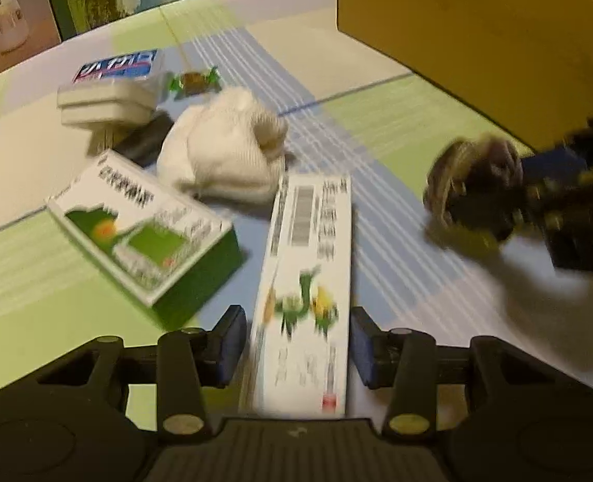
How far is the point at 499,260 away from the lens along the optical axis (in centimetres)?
19.6

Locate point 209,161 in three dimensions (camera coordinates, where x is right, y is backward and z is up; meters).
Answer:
(-0.044, -0.192, 0.040)

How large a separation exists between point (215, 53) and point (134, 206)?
22.4 cm

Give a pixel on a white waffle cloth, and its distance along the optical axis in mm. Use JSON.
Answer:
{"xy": [224, 156], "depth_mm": 188}

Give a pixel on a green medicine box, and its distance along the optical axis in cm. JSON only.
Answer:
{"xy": [142, 234], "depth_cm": 17.6}

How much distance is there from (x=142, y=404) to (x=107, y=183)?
0.403ft

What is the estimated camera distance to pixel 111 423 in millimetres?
58

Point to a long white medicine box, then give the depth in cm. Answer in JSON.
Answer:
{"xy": [307, 229], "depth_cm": 17.0}

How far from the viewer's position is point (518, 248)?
0.656ft

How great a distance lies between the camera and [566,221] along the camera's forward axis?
101 mm

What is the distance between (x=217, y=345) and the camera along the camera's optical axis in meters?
0.109

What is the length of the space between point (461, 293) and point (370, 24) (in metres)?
0.271

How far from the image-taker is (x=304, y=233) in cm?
16.8

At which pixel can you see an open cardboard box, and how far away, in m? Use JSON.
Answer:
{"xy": [488, 22], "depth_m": 0.219}

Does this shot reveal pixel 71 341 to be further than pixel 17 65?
No

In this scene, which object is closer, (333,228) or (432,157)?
(333,228)

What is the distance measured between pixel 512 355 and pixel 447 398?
0.081 m

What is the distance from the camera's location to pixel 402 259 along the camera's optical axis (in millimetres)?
200

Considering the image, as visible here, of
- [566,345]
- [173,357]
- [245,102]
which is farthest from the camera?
[245,102]

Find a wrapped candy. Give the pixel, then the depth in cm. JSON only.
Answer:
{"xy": [193, 81], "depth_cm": 28.8}

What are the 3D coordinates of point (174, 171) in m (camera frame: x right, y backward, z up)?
(-0.071, -0.213, 0.040)

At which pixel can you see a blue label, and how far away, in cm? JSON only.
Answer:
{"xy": [119, 67], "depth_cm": 27.6}

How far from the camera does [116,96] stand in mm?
215
